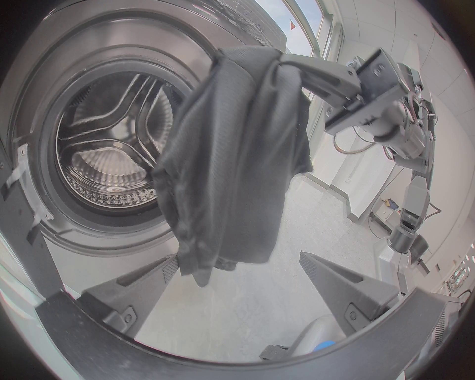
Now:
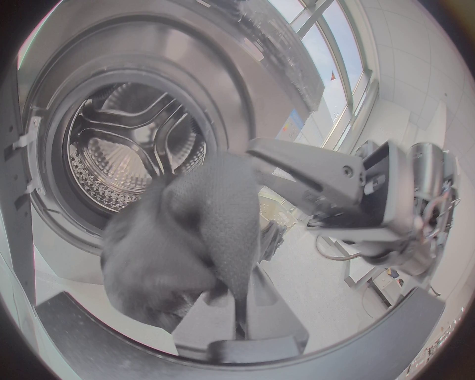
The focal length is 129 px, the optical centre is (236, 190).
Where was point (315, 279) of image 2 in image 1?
[321, 221]
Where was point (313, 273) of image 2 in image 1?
[317, 216]
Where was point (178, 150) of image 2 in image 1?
[158, 135]
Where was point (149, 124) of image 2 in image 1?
[124, 119]
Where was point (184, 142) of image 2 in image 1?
[162, 125]
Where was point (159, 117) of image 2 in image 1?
[132, 110]
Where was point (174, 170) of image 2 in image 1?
[162, 155]
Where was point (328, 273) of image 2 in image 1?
[331, 213]
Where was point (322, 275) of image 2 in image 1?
[326, 216]
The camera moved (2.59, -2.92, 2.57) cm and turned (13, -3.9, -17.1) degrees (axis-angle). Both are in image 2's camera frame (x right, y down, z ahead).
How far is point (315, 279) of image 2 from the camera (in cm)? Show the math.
Match in image 1: (321, 221)
Lens distortion: too large to triangulate
Depth ≈ 92.3 cm
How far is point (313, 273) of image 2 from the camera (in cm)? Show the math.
Match in image 1: (317, 216)
Lens distortion: too large to triangulate
Depth ≈ 98.7 cm
